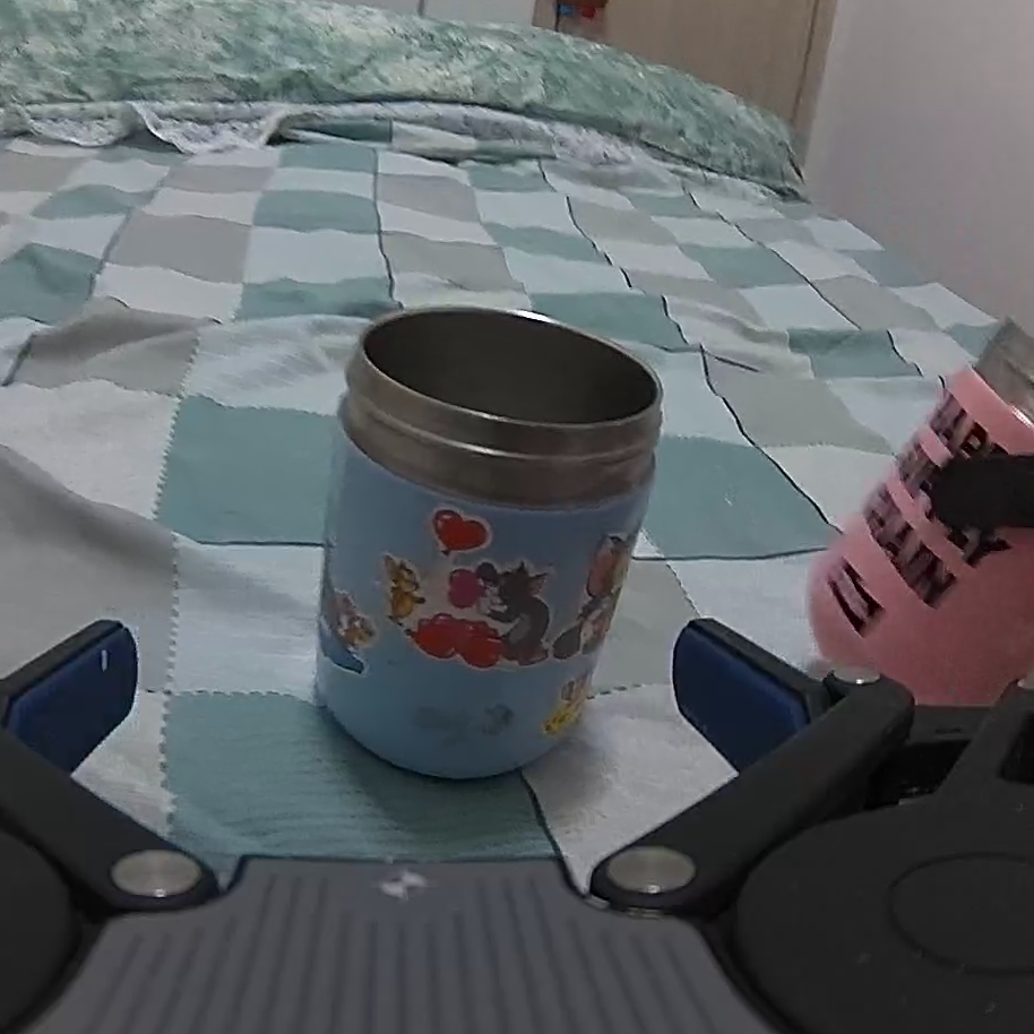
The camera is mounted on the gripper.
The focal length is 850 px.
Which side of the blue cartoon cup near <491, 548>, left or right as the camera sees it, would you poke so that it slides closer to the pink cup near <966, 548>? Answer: left
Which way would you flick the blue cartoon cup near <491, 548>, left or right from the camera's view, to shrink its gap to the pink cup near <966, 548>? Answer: right
